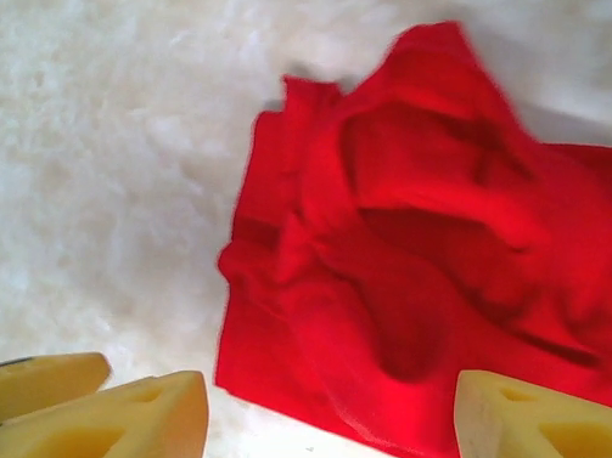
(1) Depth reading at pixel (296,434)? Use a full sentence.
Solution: The depth of pixel (296,434) is 29.9 centimeters.
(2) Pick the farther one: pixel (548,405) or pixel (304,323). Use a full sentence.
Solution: From the camera's viewpoint, the farther of pixel (548,405) and pixel (304,323) is pixel (304,323).
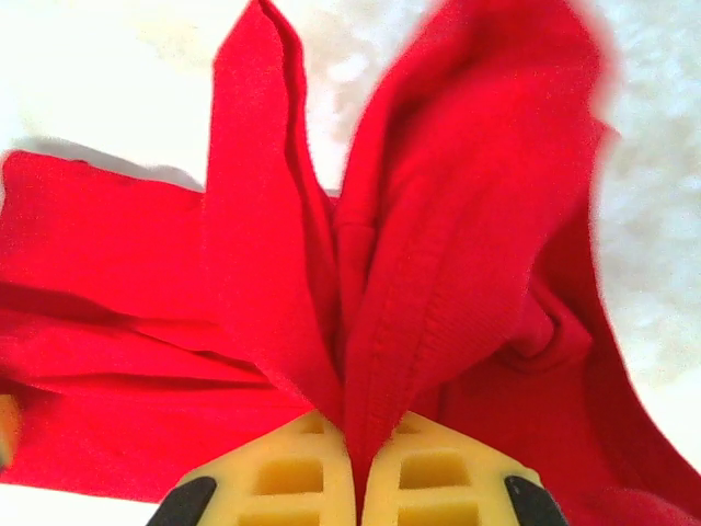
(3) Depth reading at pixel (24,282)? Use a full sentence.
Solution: The depth of pixel (24,282) is 24.5 centimeters.
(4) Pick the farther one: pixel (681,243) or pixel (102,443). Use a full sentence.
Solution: From the camera's viewpoint, the farther of pixel (681,243) and pixel (102,443) is pixel (681,243).
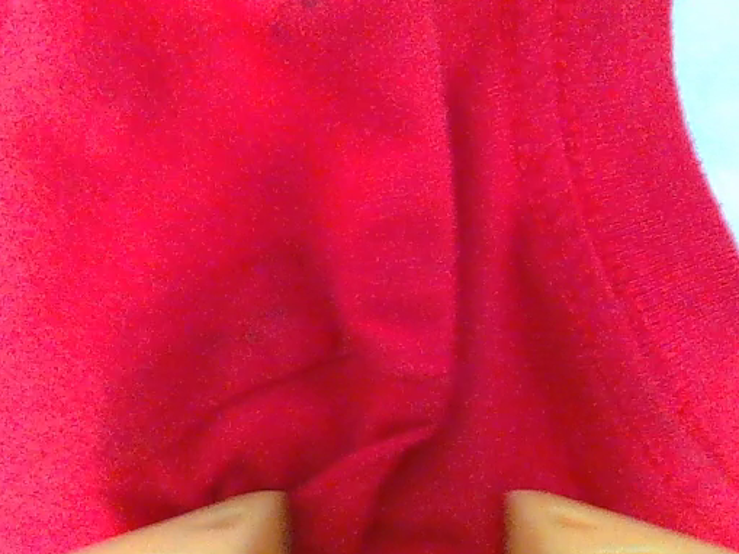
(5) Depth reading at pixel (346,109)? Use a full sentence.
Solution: The depth of pixel (346,109) is 8.3 centimeters.
